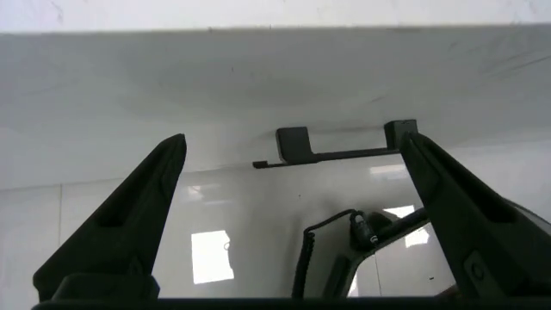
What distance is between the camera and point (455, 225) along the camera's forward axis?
8.5 cm

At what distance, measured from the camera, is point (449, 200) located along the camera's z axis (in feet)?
0.29

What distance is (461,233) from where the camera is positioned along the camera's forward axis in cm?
8.2

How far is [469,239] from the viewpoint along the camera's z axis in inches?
3.08

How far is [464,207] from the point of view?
0.08 m
